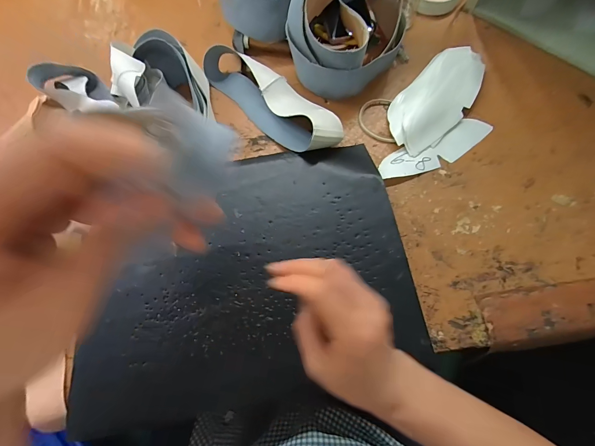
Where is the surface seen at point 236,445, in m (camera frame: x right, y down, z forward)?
(-0.086, 0.314, 0.409)

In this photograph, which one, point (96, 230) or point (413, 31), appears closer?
point (96, 230)

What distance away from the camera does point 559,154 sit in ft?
1.413

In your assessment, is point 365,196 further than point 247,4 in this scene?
No

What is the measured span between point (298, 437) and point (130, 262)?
11.75 inches

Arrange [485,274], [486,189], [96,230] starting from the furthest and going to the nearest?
[486,189] > [485,274] > [96,230]

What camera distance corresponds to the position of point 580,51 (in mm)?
500

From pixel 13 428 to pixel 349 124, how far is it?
1.570ft

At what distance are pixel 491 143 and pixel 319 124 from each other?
27.0 centimetres

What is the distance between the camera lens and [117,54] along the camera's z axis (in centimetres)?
40.0

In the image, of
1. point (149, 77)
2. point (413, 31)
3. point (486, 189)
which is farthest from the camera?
point (413, 31)

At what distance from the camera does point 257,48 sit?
51.6 centimetres

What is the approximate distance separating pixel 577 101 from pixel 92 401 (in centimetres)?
80.7

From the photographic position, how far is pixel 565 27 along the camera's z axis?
0.505m

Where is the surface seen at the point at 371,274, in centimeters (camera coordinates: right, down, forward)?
(9.5, 6.5, 36.9)

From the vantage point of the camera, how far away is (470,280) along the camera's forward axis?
37.6cm

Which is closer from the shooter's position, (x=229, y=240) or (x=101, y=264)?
(x=101, y=264)

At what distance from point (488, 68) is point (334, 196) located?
35.7cm

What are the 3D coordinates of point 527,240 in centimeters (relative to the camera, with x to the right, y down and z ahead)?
(31.2, 2.3, 39.4)

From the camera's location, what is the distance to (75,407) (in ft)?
1.075

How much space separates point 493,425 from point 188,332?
319 millimetres

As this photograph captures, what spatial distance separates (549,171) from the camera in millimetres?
428

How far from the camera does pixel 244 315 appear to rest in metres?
0.353
